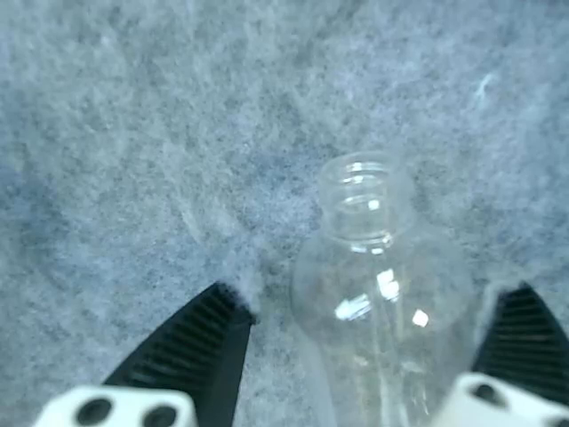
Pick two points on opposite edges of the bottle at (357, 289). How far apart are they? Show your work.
Physical size ≈ 5.1 cm
Edges: (291, 289), (473, 289)
Size in the image = 473 − 291 = 182 px
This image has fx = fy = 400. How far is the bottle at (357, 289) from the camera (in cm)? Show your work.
Depth = focal length × physical size ÷ size in the image = 400 × 5.1 ÷ 182 = 11.2 cm
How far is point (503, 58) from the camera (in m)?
0.090
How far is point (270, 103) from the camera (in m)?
0.095
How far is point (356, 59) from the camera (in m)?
0.091
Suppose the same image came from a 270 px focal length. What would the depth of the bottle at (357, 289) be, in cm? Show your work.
Depth = focal length × physical size ÷ size in the image = 270 × 5.1 ÷ 182 = 7.6 cm
